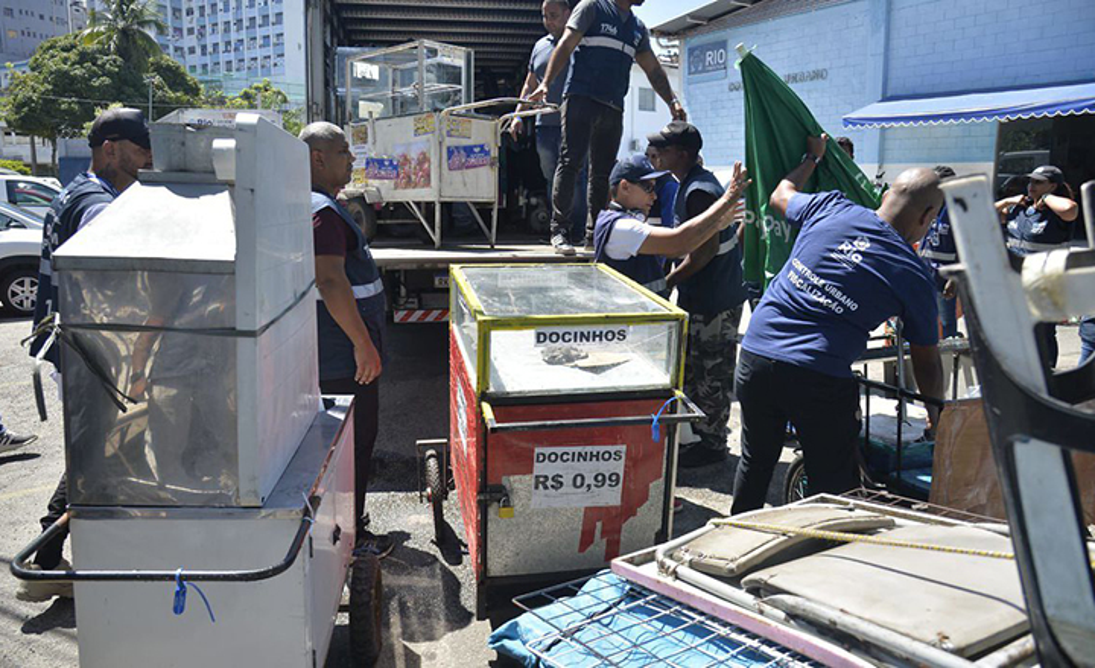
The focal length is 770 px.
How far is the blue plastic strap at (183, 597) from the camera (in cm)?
195.4
